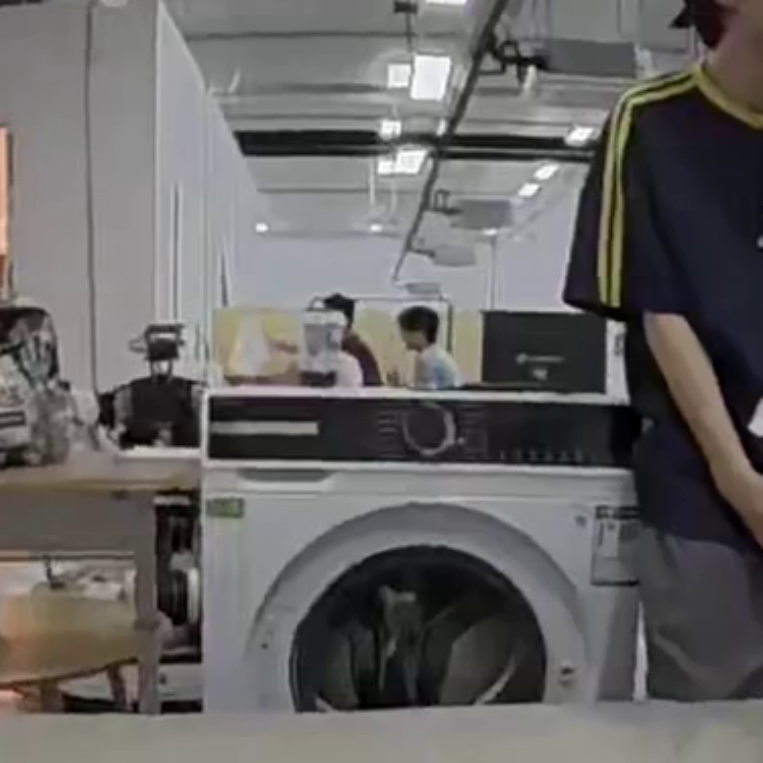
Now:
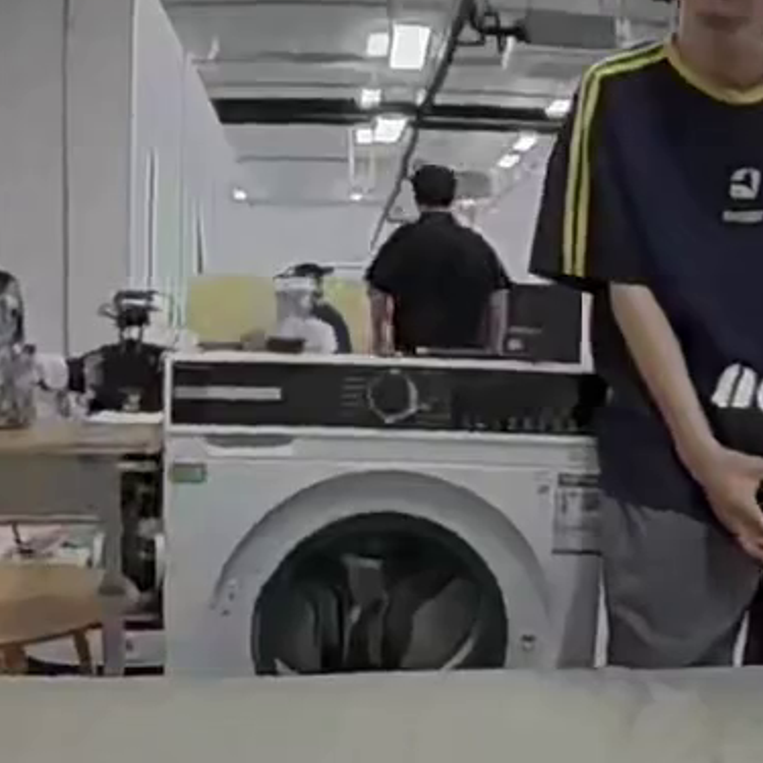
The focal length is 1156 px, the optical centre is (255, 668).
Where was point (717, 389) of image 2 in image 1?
[754, 418]
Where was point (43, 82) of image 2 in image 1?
[66, 117]
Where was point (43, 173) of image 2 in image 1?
[68, 208]
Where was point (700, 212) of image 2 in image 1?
[735, 239]
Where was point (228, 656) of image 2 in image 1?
[266, 691]
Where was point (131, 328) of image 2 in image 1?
[161, 362]
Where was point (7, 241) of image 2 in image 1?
[33, 275]
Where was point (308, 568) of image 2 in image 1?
[345, 602]
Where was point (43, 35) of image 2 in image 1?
[66, 70]
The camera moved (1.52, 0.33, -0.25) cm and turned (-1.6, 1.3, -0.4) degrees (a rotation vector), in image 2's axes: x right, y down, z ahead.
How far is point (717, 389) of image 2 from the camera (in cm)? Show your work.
Match in image 1: (754, 418)
Lens distortion: too large to triangulate
Depth ≈ 128.6 cm
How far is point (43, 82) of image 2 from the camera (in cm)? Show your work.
Match in image 1: (66, 117)
Lens distortion: too large to triangulate
Depth ≈ 586.4 cm
